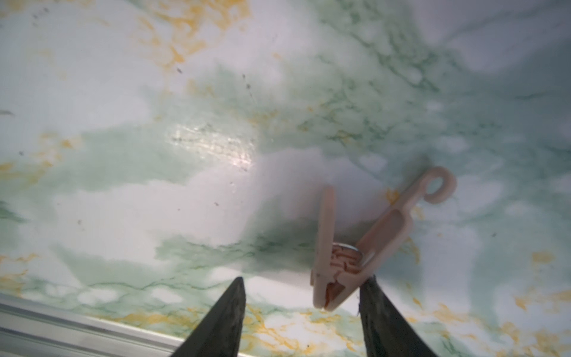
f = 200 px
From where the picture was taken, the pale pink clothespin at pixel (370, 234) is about 9 centimeters away.
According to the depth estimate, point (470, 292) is 10 centimeters from the camera.
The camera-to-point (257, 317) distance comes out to 12 centimeters.
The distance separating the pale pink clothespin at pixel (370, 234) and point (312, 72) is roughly 7 centimeters.
